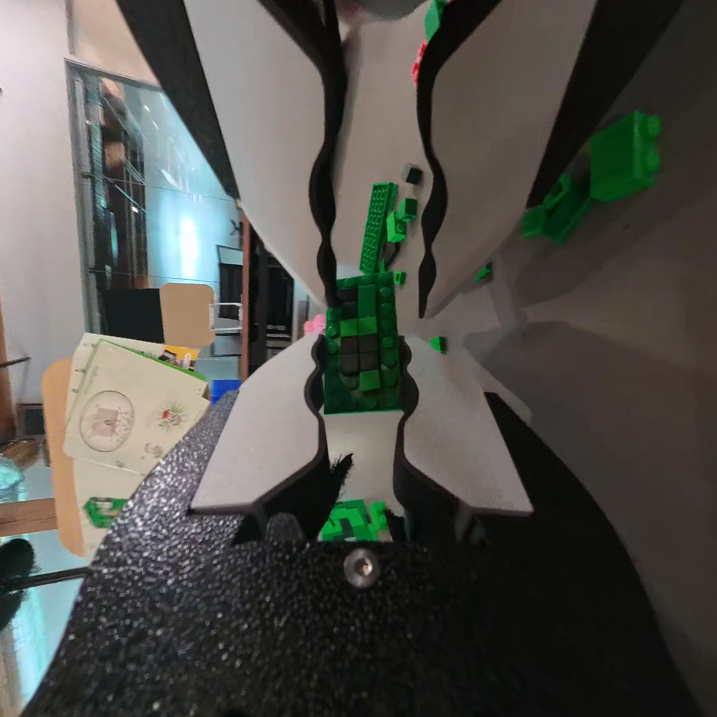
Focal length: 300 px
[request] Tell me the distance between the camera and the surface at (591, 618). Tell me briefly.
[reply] Roughly 4.7 cm.
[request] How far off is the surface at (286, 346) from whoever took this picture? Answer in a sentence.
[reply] I'd estimate 259.0 cm.
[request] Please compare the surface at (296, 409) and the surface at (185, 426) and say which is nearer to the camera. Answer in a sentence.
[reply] The surface at (296, 409) is closer to the camera.
